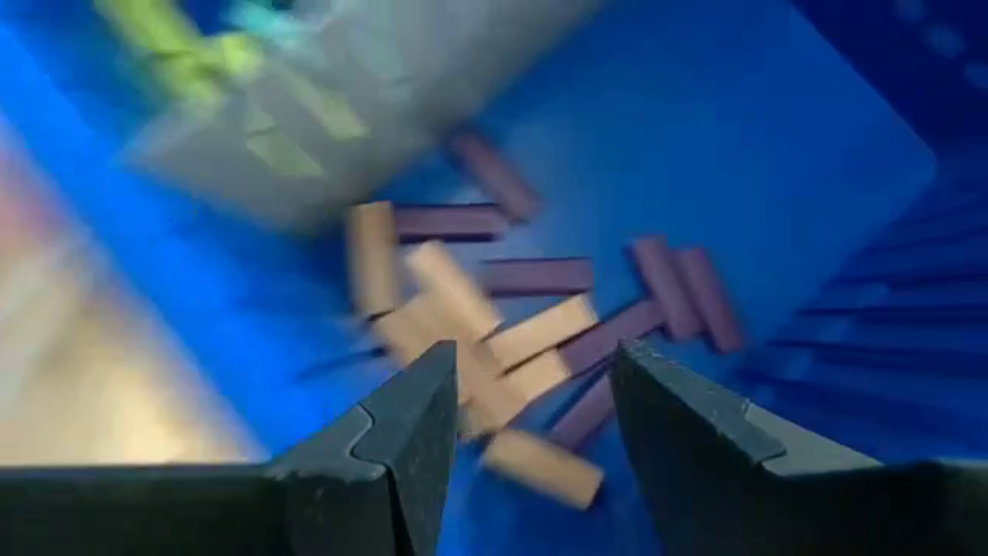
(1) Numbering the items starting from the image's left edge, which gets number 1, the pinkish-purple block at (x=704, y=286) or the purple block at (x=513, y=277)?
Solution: The purple block
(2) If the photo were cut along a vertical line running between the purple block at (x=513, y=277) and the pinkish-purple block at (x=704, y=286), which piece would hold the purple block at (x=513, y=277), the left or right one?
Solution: Left
